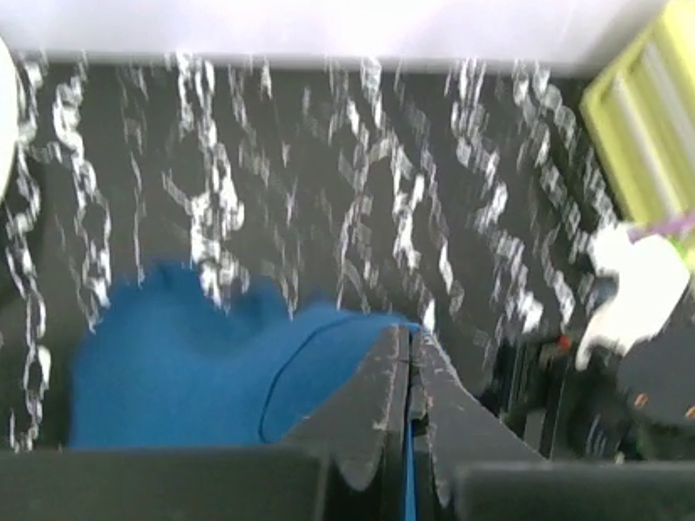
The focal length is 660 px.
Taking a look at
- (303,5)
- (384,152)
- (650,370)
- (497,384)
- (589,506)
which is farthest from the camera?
(384,152)

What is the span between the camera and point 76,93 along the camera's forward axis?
2.368 feet

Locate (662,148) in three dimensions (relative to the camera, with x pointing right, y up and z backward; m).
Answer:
(0.394, 0.140, -0.782)

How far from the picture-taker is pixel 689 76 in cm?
71.9

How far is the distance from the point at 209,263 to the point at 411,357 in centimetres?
57.6

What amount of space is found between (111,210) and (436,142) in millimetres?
380

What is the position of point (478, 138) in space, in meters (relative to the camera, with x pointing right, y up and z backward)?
(0.169, 0.156, -0.829)

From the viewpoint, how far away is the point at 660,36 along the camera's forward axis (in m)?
0.753

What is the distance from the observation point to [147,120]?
28.63 inches

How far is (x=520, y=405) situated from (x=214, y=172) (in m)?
0.462

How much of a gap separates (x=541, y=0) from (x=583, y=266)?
332 mm

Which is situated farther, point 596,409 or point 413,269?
point 413,269

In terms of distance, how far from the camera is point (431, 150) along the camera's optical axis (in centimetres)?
80.2

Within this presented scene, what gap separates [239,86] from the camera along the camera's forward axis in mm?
774

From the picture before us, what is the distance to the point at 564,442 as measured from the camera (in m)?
0.354

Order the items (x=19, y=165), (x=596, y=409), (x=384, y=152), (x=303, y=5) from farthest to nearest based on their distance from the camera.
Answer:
(x=384, y=152) > (x=303, y=5) > (x=19, y=165) > (x=596, y=409)

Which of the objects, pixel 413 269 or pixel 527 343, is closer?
pixel 527 343

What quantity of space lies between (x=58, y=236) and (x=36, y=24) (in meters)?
0.219

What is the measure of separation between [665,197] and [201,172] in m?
0.551

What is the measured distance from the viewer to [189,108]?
0.746 meters

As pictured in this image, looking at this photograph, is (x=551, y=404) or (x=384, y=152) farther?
(x=384, y=152)

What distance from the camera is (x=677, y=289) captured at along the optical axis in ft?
1.123

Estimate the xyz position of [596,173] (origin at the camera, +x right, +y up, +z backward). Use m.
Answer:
(0.336, 0.117, -0.854)
